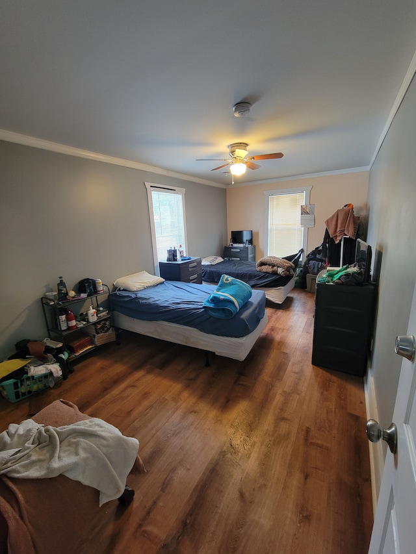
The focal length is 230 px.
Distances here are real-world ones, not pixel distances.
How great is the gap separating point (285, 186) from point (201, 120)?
11.9 ft

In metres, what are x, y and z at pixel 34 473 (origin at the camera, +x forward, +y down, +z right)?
(0.98, 0.84, -0.74)

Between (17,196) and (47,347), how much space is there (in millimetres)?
1589

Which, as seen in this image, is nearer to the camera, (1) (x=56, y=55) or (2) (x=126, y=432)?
(1) (x=56, y=55)

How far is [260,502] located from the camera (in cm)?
130

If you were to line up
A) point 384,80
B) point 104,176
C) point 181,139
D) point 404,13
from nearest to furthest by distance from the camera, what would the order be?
point 404,13
point 384,80
point 181,139
point 104,176

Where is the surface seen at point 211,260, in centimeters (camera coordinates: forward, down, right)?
(511, -38, 8)

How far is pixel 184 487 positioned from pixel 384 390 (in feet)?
4.58

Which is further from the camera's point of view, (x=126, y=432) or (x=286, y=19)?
(x=126, y=432)

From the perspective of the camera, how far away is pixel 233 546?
3.71ft

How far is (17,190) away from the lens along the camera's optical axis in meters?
2.33

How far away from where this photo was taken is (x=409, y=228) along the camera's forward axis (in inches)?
48.1

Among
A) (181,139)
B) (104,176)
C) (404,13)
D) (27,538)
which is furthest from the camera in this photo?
(104,176)

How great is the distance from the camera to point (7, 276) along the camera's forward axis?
2.31m

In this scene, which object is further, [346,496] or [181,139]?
[181,139]

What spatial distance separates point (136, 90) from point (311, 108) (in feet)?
4.80

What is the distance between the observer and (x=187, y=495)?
52.9 inches

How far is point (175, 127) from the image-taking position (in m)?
2.27

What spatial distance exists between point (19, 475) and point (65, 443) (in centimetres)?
19

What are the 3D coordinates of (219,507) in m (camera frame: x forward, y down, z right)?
(1.28, 1.30, 0.06)

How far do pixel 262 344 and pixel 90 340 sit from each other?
7.14 feet

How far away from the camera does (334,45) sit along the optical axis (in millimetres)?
1265

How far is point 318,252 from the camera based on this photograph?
492 cm
